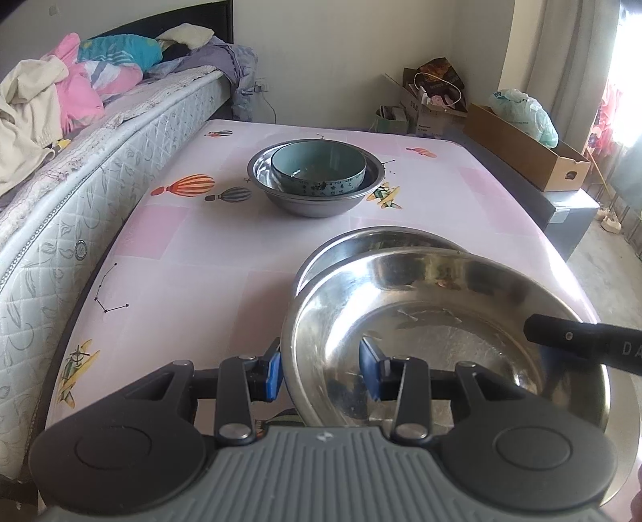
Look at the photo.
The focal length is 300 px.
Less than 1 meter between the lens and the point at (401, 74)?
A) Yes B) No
B)
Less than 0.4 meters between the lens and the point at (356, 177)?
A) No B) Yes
B)
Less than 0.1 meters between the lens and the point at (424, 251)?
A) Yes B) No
B)
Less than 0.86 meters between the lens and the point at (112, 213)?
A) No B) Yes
B)
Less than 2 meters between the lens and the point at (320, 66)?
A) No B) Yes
B)
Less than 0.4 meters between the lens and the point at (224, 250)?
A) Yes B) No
A)
